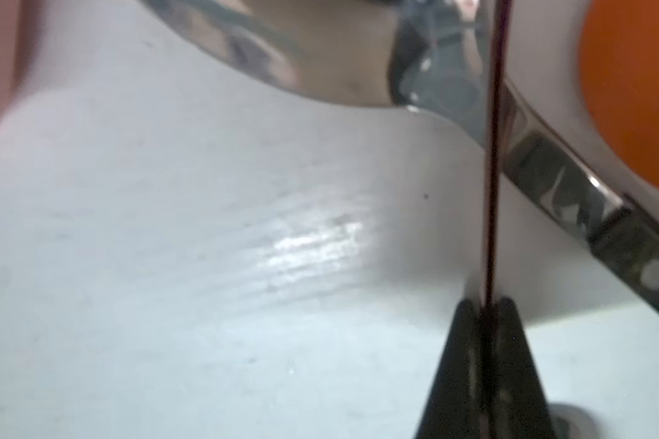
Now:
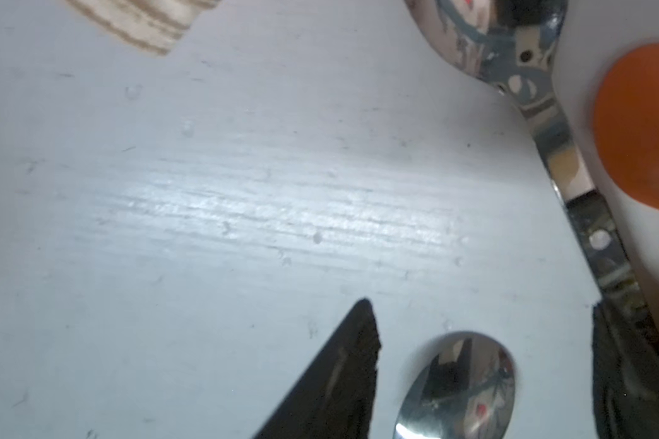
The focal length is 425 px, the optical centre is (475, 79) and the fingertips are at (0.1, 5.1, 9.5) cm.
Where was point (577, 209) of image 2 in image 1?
[605, 245]
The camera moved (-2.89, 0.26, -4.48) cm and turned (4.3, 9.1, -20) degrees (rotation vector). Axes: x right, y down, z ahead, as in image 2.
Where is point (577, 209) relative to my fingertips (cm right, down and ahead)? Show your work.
Same point in image 1: (605, 245)
Lens distortion: small
With the camera's turn undone = (605, 245) rotated by (-4.3, -9.1, 20) degrees = (469, 301)
Disparity in x = 469 - 577 = -108 px
Pixels from centre = 469 - 475 = -6 px
Depth = (focal length × move right - pixels from centre × move ahead) / disparity = (425 × (-2.89) - (-6) × (-4.48)) / (-108) = (-1228.25 - 26.88) / (-108) = -1255.13 / (-108) = 11.6 cm
Right of the camera ≈ 2.8 cm
Down from the camera ≈ 3.3 cm
From the fingertips = (right, down, depth) - fingertips = (2.8, 3.3, 11.6) - (0.1, 5.1, 9.5) = (2.7, -1.8, 2.1) cm
Is that point where the fingertips would close? no
